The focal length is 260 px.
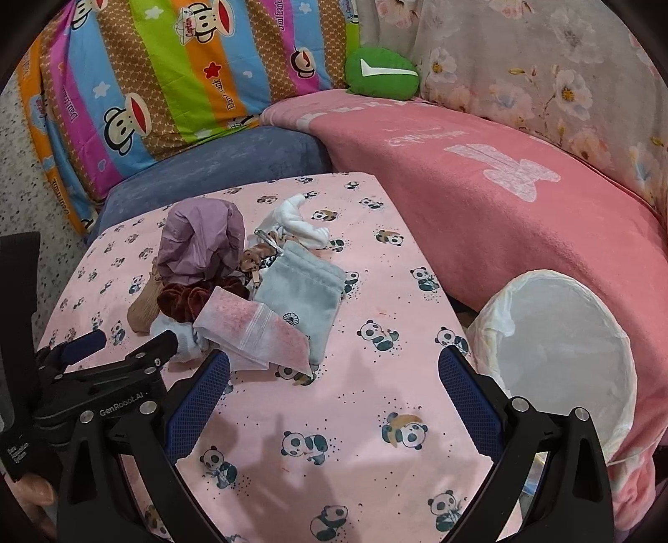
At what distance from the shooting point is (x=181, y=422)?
6.4 centimetres

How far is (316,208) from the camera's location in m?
0.37

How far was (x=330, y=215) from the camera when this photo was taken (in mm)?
358

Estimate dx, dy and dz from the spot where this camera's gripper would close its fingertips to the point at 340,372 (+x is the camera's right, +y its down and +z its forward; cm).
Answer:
(0.3, 3.8, 7.4)

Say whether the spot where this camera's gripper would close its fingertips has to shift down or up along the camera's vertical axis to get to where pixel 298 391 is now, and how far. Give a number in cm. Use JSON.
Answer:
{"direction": "down", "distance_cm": 5.2}

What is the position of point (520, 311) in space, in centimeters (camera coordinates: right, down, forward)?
(25.1, 4.1, 28.5)

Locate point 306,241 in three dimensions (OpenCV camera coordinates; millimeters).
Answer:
(-31, -42, 270)

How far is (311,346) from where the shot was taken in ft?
0.70

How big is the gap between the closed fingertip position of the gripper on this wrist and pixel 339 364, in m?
0.09

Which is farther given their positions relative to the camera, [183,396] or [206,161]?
[206,161]

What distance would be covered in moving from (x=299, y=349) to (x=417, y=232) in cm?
39.3

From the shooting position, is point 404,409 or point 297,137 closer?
point 404,409

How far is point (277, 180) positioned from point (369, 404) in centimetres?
41.8

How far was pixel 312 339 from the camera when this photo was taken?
8.63 inches

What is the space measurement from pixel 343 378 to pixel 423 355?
0.07 meters

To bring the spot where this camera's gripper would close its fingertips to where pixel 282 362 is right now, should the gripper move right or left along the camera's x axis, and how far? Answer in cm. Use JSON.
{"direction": "left", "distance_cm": 4.0}

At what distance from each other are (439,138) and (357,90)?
741 millimetres

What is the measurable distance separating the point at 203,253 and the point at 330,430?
0.16 meters

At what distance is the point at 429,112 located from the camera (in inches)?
27.56

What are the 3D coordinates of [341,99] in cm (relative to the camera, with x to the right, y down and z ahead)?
(2.3, -73.2, 85.7)

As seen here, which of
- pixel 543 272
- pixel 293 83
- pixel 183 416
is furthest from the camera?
pixel 293 83

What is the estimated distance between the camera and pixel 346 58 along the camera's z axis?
0.87 meters

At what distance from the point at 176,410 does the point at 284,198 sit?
1.251 ft

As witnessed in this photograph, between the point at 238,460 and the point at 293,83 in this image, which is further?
the point at 293,83

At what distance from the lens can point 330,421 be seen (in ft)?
0.58

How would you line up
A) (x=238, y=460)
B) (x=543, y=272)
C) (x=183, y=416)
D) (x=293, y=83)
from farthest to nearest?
(x=293, y=83), (x=543, y=272), (x=238, y=460), (x=183, y=416)

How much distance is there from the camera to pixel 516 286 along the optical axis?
23.0 centimetres
